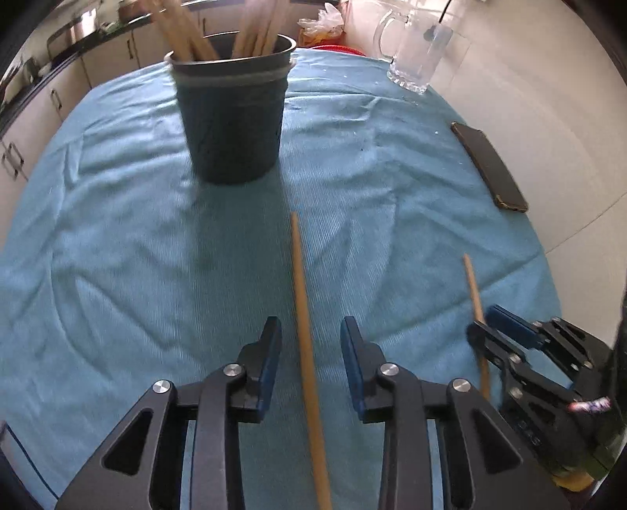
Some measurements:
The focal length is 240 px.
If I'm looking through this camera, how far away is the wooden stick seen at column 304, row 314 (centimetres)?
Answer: 14.0 cm
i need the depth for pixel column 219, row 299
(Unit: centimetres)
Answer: 13.7 cm
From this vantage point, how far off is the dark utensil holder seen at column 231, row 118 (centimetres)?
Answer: 11.7 cm
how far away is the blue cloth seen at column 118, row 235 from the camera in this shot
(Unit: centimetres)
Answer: 13.9 cm
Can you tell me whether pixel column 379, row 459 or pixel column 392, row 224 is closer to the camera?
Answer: Pixel column 379, row 459
